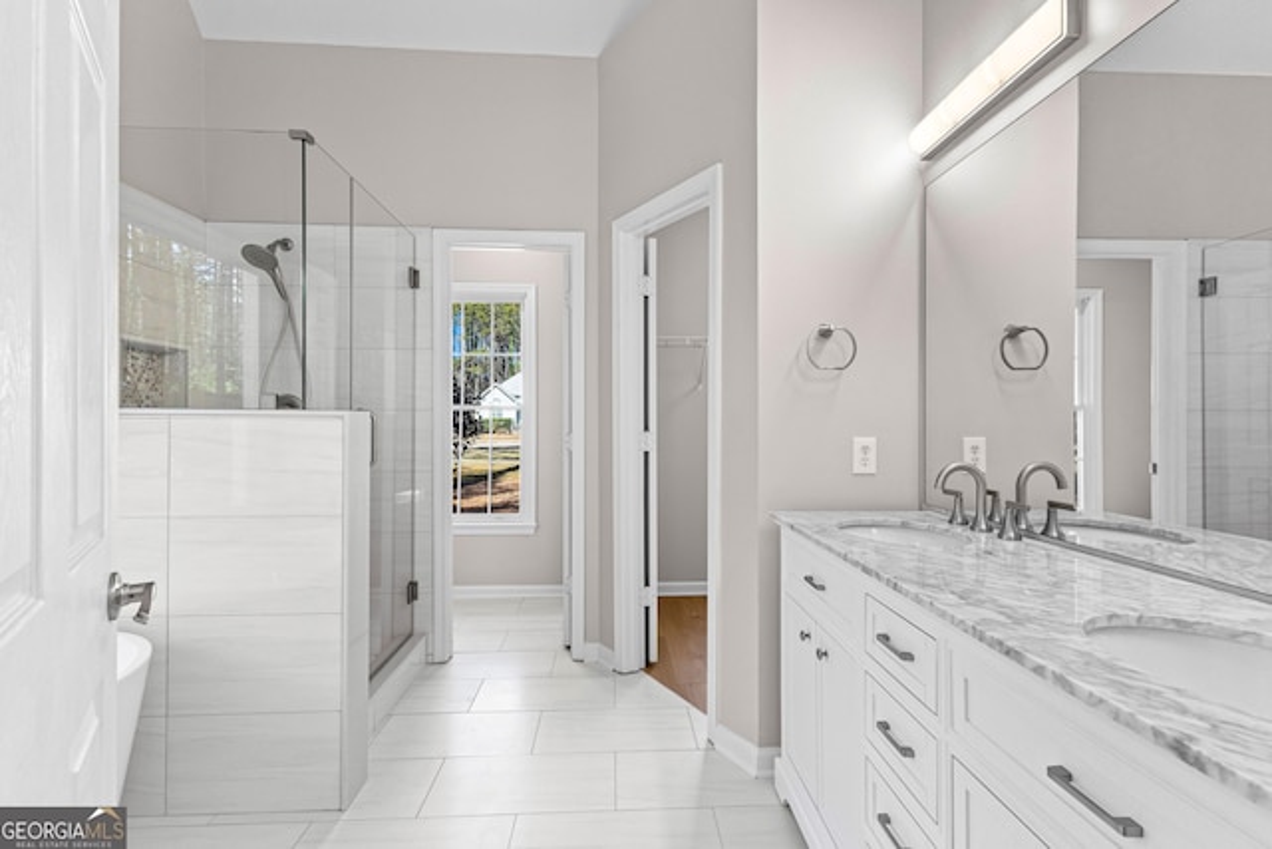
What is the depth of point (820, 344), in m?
2.34
